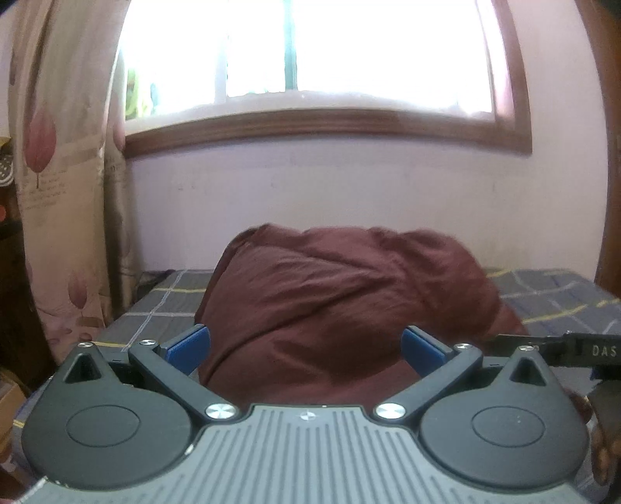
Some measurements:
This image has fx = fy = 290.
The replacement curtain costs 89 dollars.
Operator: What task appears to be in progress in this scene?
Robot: The gripper appears to be handling or folding a piece of fabric on a bed.
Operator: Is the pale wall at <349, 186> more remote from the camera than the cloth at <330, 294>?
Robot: Yep.
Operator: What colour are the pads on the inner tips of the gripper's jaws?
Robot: Blue
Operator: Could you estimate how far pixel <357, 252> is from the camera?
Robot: 28.8 centimetres.
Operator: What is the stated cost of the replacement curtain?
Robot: The replacement curtain costs 89 dollars.
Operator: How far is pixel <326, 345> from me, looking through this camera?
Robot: 23.0 centimetres.
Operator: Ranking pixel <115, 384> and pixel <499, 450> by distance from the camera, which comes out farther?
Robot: Pixel <115, 384>.
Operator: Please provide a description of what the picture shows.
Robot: A gripper with two open jaws faces a crumpled piece of dark fabric on a patterned bed, with a bright window in the wall behind it and a floral curtain to the left.
